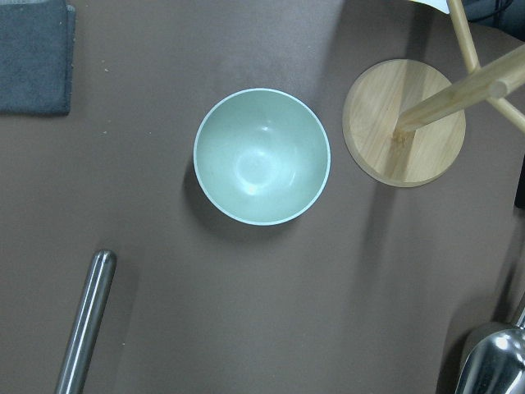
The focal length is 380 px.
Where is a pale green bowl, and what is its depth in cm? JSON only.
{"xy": [261, 149], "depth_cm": 41.3}
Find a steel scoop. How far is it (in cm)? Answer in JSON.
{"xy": [493, 369], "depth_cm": 41.4}
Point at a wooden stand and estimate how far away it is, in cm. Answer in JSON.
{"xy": [404, 116], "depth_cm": 42.3}
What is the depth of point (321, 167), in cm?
38.0
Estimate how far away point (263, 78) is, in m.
0.429
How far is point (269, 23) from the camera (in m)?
0.434
